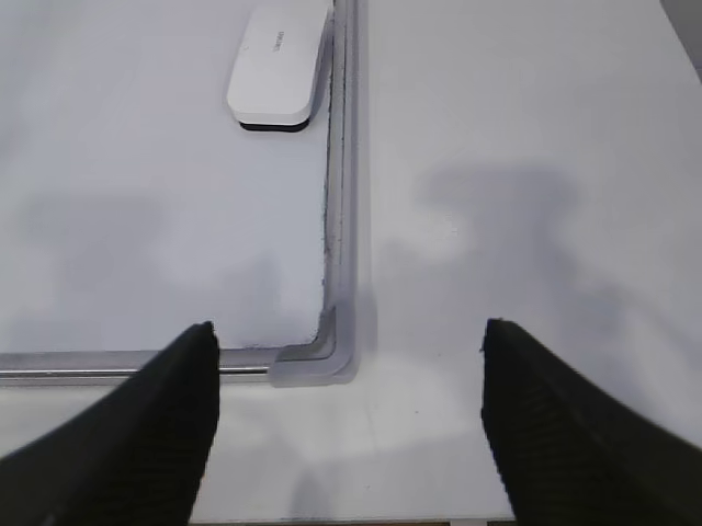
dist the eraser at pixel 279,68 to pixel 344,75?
As the crow flies, the eraser at pixel 279,68 to pixel 344,75 is 6.2 cm.

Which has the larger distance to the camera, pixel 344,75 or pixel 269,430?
Of the pair pixel 344,75 and pixel 269,430, the one farther out is pixel 344,75.

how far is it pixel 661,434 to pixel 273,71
As the crow flies, pixel 661,434 to pixel 273,71 is 37.4 cm.

